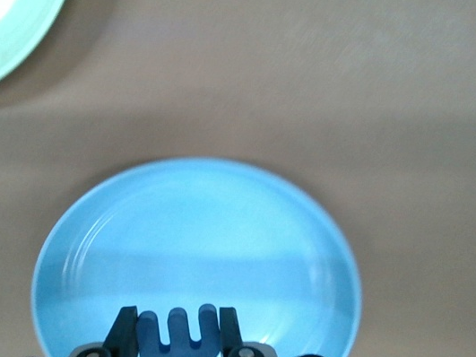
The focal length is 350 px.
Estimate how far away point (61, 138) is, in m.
0.208
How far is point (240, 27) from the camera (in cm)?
18.7
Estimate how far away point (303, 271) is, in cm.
22.0
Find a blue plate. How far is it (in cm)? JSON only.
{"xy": [187, 233], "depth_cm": 21.7}
